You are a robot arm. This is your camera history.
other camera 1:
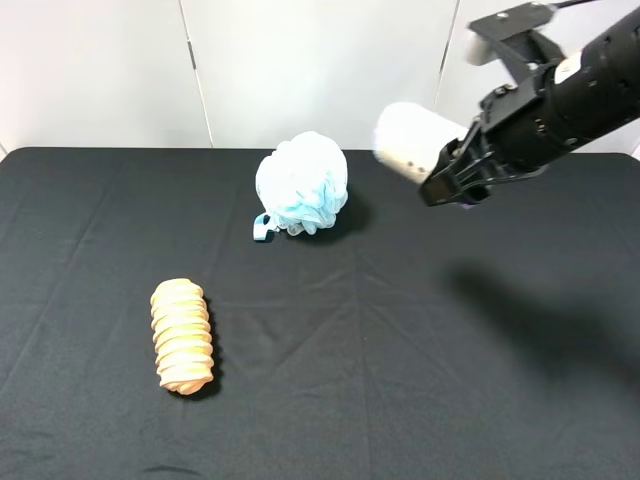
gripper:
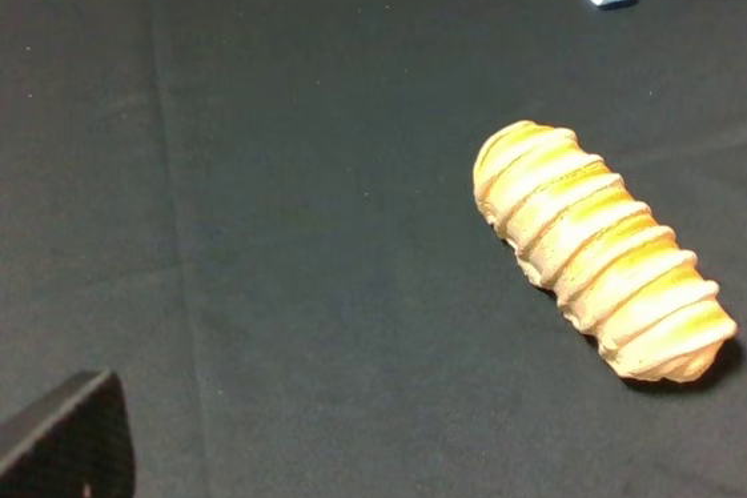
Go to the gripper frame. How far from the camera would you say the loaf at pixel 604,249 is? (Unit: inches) 14
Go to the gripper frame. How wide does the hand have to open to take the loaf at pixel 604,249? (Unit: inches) 2
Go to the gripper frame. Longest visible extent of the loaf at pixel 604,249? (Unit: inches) 6
